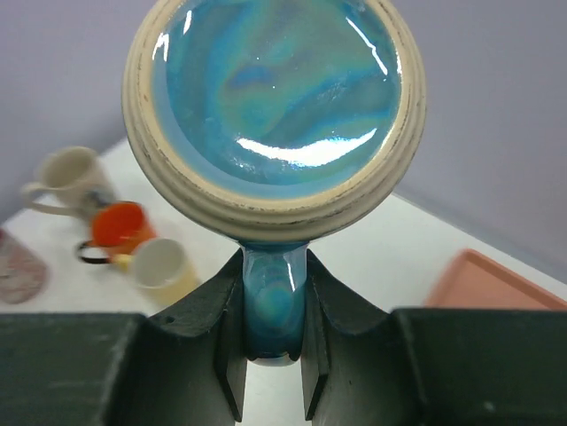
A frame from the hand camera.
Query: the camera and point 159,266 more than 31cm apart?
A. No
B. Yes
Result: B
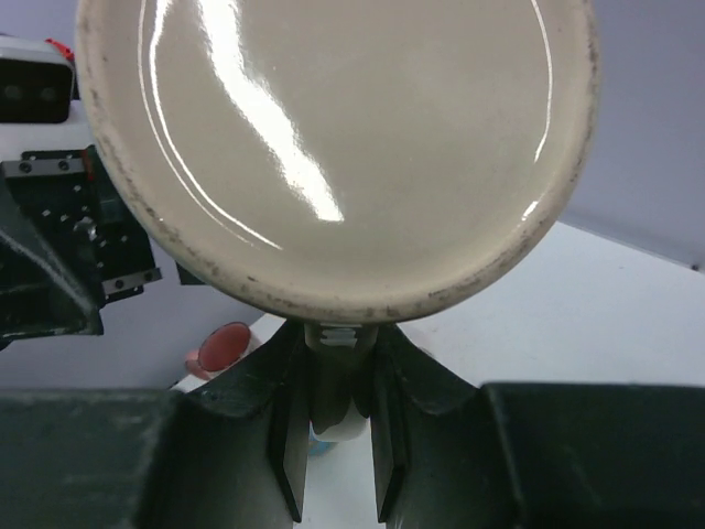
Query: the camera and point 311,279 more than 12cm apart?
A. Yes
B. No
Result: B
